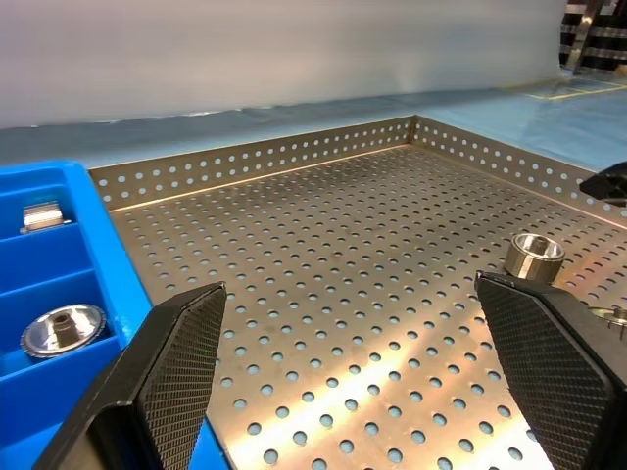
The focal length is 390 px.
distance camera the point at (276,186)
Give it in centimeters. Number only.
39.8
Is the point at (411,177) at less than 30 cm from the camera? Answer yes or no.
no
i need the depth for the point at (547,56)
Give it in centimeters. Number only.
94.5
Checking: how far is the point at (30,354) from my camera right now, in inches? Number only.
6.4
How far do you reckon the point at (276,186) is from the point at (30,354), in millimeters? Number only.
269
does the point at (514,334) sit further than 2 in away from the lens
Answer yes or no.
yes
